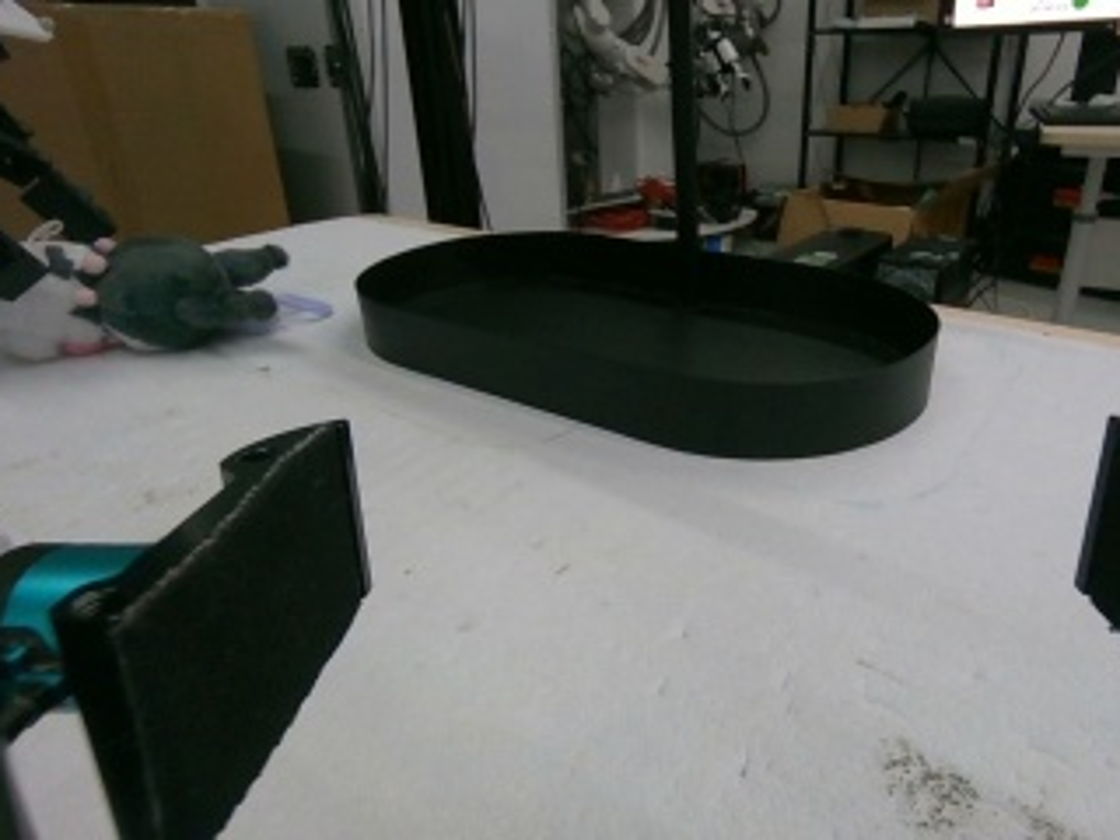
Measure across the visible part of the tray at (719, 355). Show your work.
True size: about 25.2 cm
Edge pixels: (362, 303), (930, 384)
Size in the image = sqrt((930 - 362)^2 + (384 - 303)^2) = 574 px
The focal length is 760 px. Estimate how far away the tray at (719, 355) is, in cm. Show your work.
Distance from the camera = focal length * true size / size in the image = 760 * 25.2 / 574 = 33.4 cm
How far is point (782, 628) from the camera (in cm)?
19.2
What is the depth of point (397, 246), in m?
0.583
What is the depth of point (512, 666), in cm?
18.2
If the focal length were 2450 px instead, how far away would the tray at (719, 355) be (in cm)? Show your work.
Distance from the camera = focal length * true size / size in the image = 2450 * 25.2 / 574 = 107.6 cm
